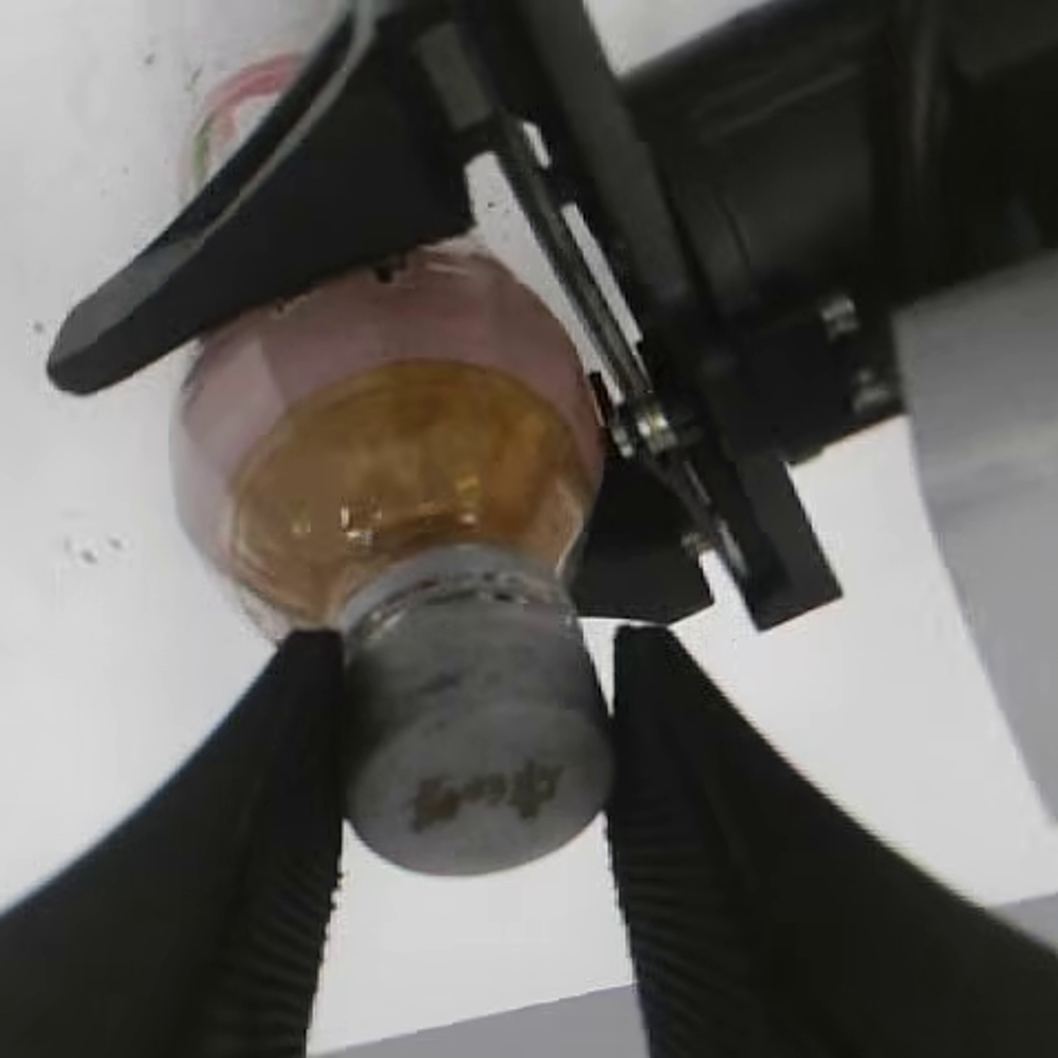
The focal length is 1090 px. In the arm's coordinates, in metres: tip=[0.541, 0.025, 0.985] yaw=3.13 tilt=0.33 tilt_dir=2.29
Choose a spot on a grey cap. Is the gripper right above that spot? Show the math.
Grey cap: pixel (480, 748)
Spot straight below the gripper: (483, 720)
Error right in the image ≈ -0.003 m
Error up in the image ≈ 0.009 m, ignoring height (the point only appears below the landing spot because of the viewpoint)
Image right, in the arm's axes = (cos(yaw), sin(yaw)) = (cos(3.13), sin(3.13)) = (-1.000, 0.012)
Image up, in the arm's axes = (-sin(yaw), cos(yaw)) = (-0.012, -1.000)
Move = error right · image right + error up · image up = -0.003 · (-1.000, 0.012) + 0.009 · (-0.012, -1.000) = (0.003, -0.009) m
Target = tip + move = (0.541, 0.025) + (0.003, -0.009) = (0.544, 0.016) m
Length of the move = √(0.003² + (-0.009)²) = 0.009 m
Lined up (within 0.02 m)? 0.009 < 0.02, so yes
